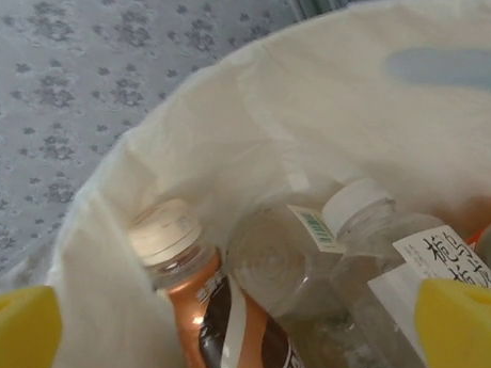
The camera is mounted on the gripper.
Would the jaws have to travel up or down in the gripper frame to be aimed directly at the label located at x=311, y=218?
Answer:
down
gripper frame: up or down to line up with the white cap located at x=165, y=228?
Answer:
down
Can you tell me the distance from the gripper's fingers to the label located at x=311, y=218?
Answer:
about 164 millimetres
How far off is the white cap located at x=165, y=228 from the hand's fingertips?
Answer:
about 100 millimetres
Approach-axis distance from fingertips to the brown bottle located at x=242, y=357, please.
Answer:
about 60 millimetres
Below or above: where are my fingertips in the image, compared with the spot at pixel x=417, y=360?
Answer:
above
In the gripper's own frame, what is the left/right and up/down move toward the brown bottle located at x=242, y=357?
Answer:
right: 4 millimetres, down: 96 millimetres
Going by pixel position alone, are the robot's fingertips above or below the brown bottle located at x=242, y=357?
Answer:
above
